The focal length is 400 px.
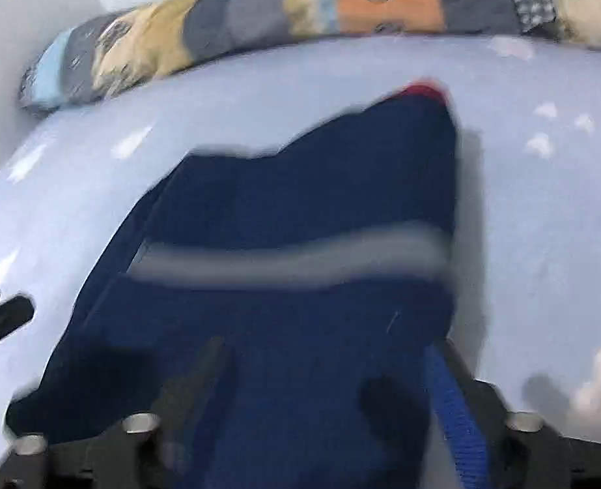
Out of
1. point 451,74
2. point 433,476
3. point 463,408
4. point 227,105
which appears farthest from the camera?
point 227,105

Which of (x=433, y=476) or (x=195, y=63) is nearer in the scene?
(x=433, y=476)

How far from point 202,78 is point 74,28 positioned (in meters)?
0.478

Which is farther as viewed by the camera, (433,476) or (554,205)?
(554,205)

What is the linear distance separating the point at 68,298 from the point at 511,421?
0.396m

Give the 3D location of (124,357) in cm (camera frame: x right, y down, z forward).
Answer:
(-11.1, 7.1, 22.8)

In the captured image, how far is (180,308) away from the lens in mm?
241

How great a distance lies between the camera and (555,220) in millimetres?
255

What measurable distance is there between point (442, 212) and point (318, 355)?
0.377 feet

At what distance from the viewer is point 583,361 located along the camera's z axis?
18.3 centimetres

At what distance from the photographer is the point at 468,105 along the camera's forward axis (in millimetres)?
386

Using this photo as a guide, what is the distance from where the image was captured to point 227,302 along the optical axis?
23.3 centimetres

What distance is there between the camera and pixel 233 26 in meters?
0.605

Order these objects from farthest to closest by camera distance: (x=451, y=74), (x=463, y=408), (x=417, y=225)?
(x=451, y=74) > (x=417, y=225) > (x=463, y=408)

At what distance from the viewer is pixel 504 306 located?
0.735 ft

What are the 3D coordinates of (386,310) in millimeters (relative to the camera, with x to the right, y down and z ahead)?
(43, 34, 198)

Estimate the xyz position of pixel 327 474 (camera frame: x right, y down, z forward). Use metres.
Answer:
(0.010, 0.100, 0.155)

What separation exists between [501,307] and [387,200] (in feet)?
0.324

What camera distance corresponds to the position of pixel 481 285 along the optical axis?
0.788 ft

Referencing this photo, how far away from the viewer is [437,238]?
219 millimetres

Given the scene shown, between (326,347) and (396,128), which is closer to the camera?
(326,347)

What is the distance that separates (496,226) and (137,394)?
26.6cm

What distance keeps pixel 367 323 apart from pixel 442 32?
0.516 meters
